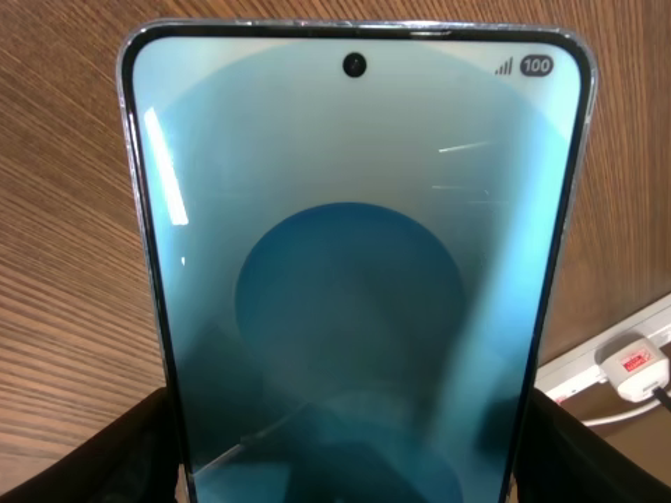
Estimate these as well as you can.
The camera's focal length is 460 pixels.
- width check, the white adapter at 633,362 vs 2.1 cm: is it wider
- yes
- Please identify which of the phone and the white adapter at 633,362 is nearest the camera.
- the phone
